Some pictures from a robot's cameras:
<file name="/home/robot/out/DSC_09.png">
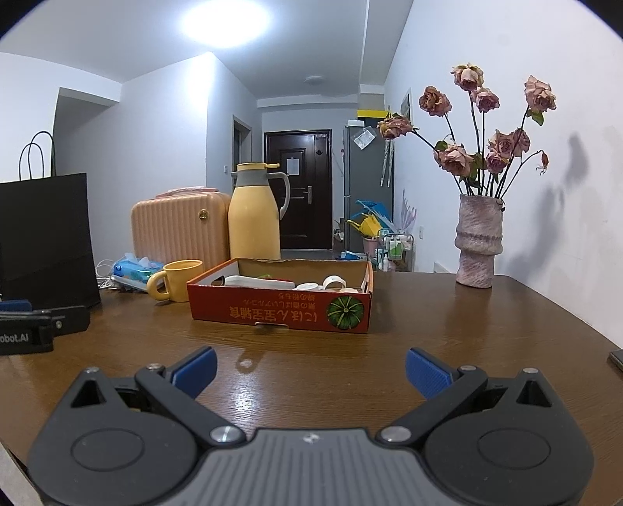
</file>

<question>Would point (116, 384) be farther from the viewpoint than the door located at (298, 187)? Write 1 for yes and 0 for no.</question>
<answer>0</answer>
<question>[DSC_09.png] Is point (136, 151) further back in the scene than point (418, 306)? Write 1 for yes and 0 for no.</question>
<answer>1</answer>
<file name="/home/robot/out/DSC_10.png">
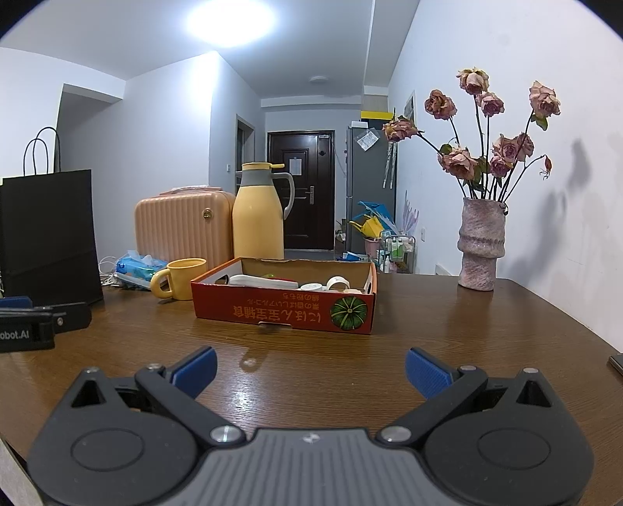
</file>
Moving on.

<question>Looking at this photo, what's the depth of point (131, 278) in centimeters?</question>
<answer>64.8</answer>
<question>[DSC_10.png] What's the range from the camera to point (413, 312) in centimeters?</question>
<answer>55.1</answer>
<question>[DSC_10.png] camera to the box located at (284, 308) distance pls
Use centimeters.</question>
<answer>47.1</answer>
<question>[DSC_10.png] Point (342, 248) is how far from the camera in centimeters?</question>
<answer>401.1</answer>
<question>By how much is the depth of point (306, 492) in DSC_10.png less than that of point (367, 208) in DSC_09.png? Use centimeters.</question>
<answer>264.2</answer>
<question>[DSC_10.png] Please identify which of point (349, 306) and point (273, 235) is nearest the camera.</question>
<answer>point (349, 306)</answer>
